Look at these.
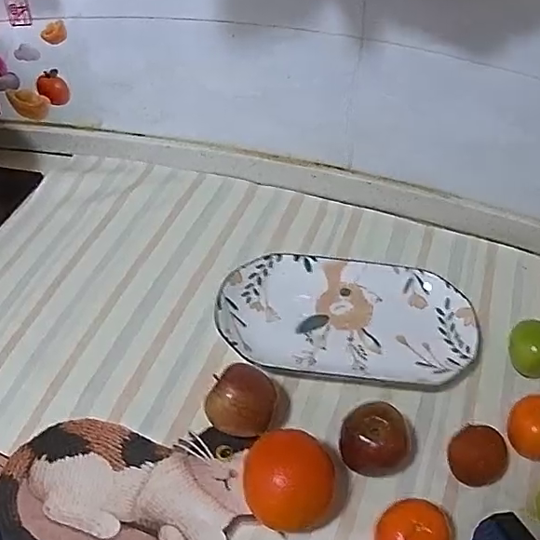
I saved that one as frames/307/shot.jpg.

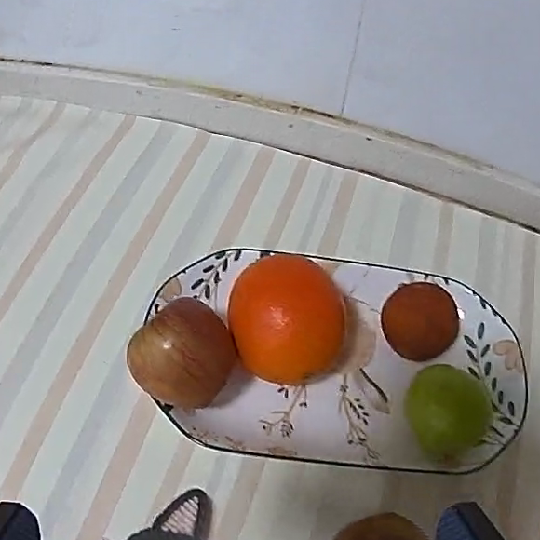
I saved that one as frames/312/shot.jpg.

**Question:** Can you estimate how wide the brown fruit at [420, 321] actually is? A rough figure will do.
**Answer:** approximately 55 millimetres

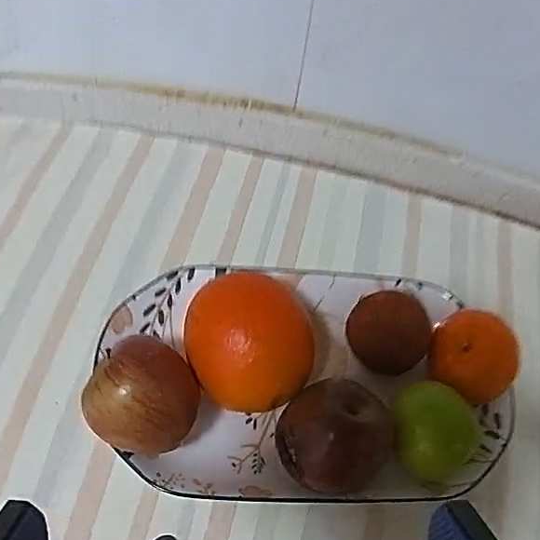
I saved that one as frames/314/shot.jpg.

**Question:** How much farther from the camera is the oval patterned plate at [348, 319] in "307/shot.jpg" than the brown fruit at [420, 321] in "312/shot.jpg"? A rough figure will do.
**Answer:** 235 millimetres

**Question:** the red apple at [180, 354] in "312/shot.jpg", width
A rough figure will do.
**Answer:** approximately 63 millimetres

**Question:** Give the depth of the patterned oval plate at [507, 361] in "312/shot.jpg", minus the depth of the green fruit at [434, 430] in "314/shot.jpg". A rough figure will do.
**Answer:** 80 millimetres

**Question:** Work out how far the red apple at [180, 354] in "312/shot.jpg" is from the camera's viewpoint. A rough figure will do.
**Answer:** approximately 328 millimetres

